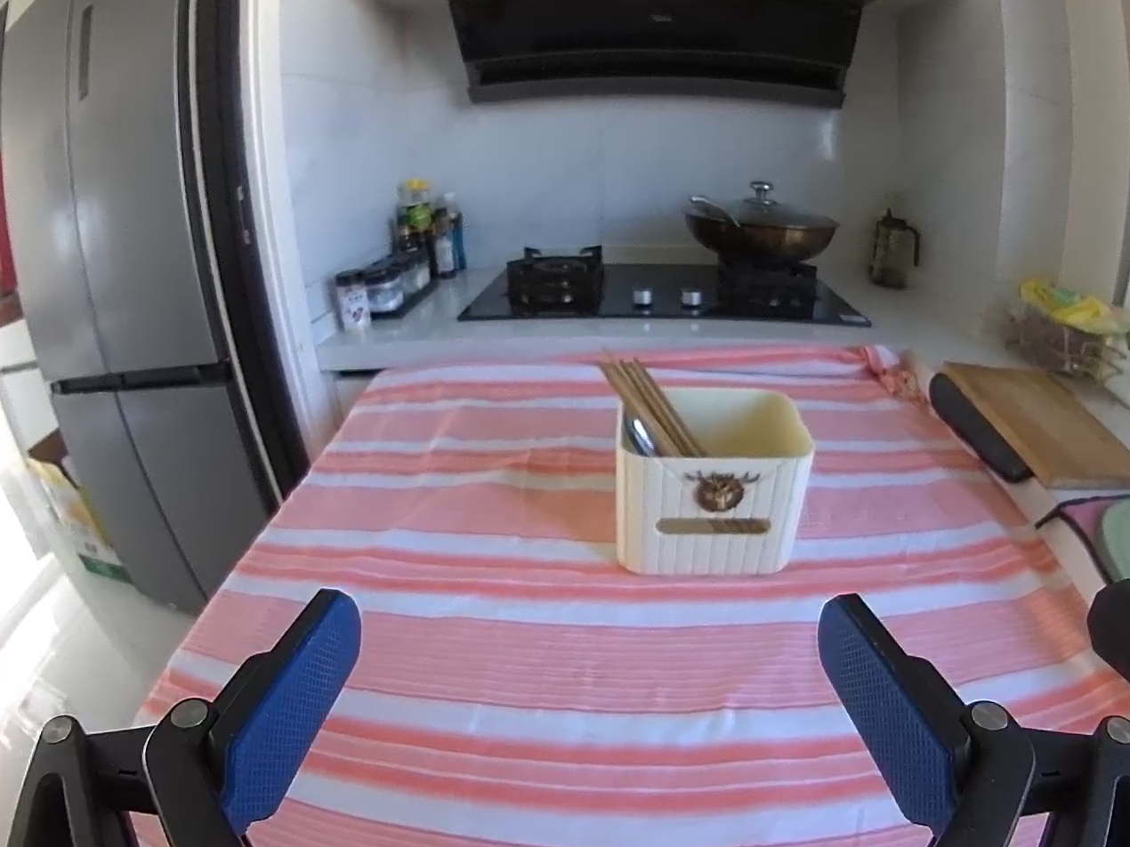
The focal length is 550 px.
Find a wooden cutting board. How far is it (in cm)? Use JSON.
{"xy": [1033, 411], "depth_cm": 55.2}
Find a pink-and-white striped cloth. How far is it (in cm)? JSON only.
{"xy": [652, 748], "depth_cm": 32.5}
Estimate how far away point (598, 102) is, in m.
1.160
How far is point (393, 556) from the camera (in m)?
0.497
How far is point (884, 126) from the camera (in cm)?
109.0
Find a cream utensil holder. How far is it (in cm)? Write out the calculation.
Location: (751, 483)
Edge pixels: (617, 481), (807, 481)
Apparent span = 807 - 617 = 190 px
Real span ≈ 15.4 cm
Distance = focal length × real span / apparent span = 550 × 15.4 / 190 = 44.6 cm
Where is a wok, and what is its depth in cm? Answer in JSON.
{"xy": [766, 235], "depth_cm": 90.9}
